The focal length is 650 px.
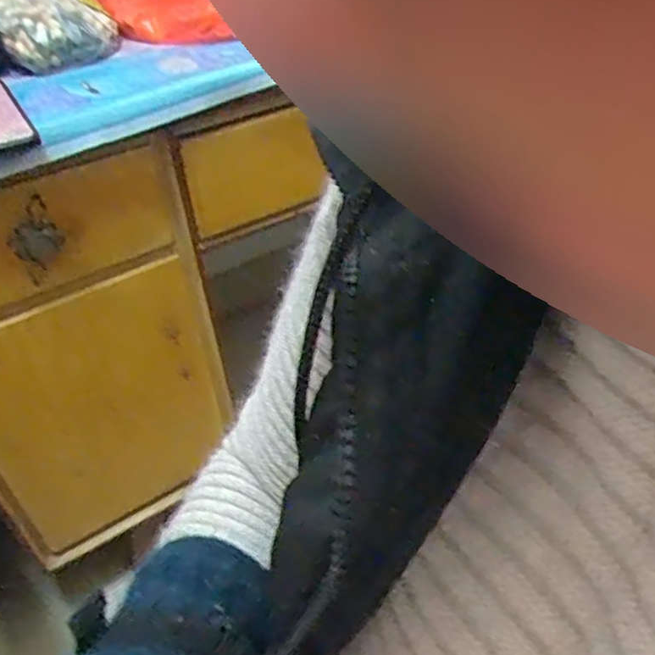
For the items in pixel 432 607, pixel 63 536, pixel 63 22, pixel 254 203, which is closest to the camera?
pixel 432 607

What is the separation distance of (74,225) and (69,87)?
0.146m

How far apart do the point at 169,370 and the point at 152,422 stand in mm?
91

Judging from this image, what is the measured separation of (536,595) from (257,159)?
759mm

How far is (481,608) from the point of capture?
16.6 cm

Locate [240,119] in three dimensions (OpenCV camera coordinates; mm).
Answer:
(-105, -253, 806)

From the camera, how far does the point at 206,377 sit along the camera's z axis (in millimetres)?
1016

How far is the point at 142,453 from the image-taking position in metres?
1.011

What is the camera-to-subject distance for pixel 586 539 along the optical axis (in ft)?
0.478

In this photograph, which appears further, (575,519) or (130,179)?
(130,179)

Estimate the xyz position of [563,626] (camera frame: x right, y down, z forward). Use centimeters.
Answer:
(5.5, 7.0, 14.7)

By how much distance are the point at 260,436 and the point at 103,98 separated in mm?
531

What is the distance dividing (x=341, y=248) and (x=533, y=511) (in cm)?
9.0

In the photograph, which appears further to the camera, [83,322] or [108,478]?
[108,478]

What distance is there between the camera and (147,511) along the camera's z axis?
41.96 inches

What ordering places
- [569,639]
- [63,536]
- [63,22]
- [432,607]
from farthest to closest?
[63,536] → [63,22] → [432,607] → [569,639]

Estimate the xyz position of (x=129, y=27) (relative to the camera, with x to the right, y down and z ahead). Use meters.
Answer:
(-0.247, -0.374, 0.840)

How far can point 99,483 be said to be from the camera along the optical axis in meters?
0.982

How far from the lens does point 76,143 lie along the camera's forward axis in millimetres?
656

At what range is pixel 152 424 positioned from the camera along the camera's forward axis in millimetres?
996

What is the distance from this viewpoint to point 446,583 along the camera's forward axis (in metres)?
0.175

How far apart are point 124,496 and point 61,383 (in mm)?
245

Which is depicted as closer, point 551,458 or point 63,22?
point 551,458
